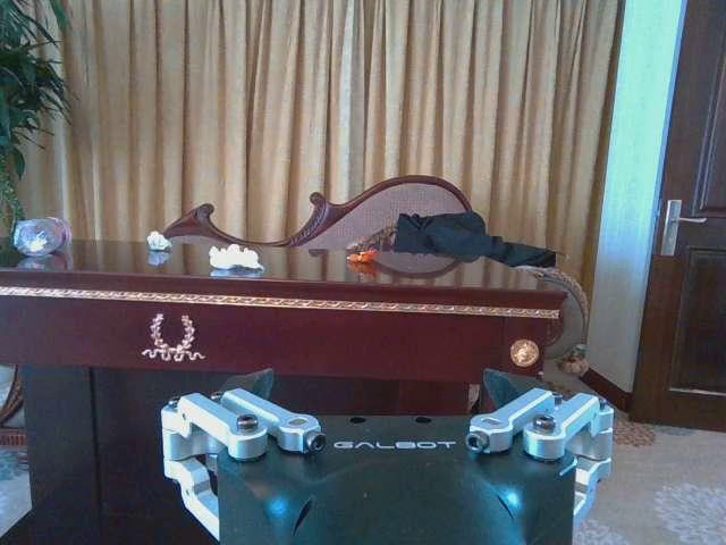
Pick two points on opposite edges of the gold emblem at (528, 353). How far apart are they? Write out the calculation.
Actual size: about 4.3 cm
Edges: (511, 353), (539, 353)
Size in pixels = 539 - 511 = 28 px
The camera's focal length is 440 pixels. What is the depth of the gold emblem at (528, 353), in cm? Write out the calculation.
Distance from the camera = focal length * actual size / size in pixels = 440 * 4.3 / 28 = 67.6 cm
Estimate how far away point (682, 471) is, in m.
1.592
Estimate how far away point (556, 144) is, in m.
2.677
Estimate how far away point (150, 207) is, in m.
2.700
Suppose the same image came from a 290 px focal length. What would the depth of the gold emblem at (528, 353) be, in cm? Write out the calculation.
Distance from the camera = focal length * actual size / size in pixels = 290 * 4.3 / 28 = 44.5 cm
